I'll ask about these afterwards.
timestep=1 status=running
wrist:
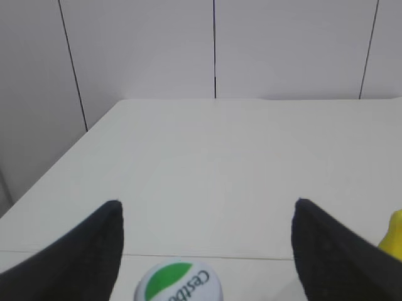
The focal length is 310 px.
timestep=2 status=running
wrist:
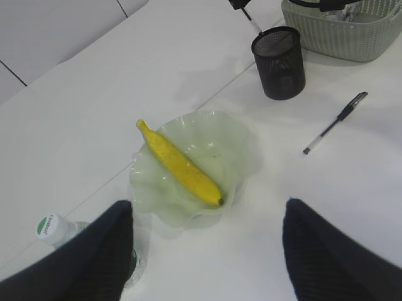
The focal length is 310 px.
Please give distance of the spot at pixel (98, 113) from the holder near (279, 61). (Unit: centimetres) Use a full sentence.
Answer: The 3D distance between the spot at pixel (98, 113) and the holder near (279, 61) comes to 46.9 cm.
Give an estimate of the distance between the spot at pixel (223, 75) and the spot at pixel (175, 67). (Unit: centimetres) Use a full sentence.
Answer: In the real scene, the spot at pixel (223, 75) and the spot at pixel (175, 67) are separated by 14.8 cm, point to point.
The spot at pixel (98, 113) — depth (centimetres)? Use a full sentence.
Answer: The range from the camera to the spot at pixel (98, 113) is 77.6 cm.
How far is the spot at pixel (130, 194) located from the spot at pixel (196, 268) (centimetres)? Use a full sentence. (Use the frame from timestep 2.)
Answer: The Euclidean distance from the spot at pixel (130, 194) to the spot at pixel (196, 268) measures 20.0 cm.
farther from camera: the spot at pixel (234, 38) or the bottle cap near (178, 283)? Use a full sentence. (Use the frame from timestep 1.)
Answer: Comparing the spot at pixel (234, 38) with the bottle cap near (178, 283), the object at greater depth is the spot at pixel (234, 38).
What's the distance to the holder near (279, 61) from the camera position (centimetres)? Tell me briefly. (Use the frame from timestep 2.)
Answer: The holder near (279, 61) is at a depth of 52.7 cm.
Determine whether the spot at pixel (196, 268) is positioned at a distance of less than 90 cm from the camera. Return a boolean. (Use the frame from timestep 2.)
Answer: true
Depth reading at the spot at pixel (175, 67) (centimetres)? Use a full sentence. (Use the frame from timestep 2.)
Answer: Along the camera's viewing axis, the spot at pixel (175, 67) is 78.2 cm out.
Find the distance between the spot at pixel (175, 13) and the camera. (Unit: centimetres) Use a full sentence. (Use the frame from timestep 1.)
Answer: The camera is separated from the spot at pixel (175, 13) by 78.8 cm.
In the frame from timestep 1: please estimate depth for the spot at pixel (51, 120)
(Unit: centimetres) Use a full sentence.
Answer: The camera sees the spot at pixel (51, 120) at a depth of 95.6 cm.
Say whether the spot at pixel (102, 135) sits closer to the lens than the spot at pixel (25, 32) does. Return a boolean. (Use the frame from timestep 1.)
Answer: true
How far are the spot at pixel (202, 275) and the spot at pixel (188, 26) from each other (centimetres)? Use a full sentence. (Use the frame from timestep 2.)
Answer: From the spot at pixel (202, 275) to the spot at pixel (188, 26) it is 68.1 cm.
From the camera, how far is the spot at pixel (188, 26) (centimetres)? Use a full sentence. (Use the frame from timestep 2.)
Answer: The range from the camera to the spot at pixel (188, 26) is 88.3 cm.
